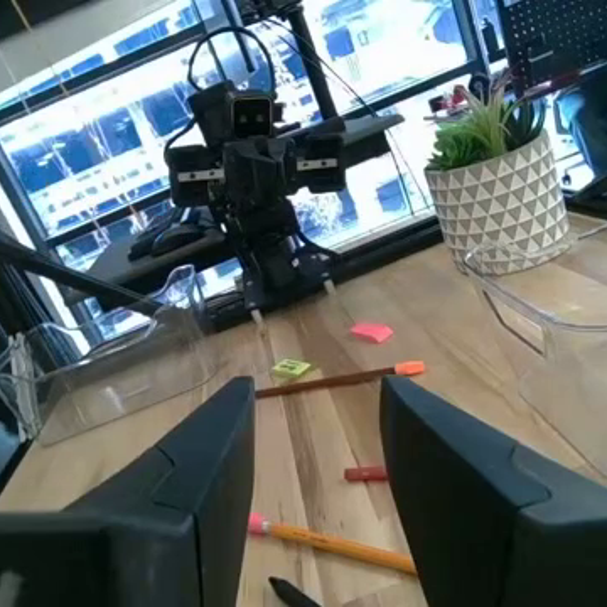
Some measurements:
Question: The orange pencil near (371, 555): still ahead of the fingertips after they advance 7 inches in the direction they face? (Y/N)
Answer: N

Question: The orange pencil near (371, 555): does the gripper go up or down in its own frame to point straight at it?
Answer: The gripper should go down.

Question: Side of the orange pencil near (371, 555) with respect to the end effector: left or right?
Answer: Right, I think.

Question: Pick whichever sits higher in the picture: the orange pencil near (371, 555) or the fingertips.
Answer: The fingertips are higher in the picture.

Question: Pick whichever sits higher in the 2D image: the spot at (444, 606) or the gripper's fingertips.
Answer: In the 2D image, the gripper's fingertips appear higher than the spot at (444, 606).

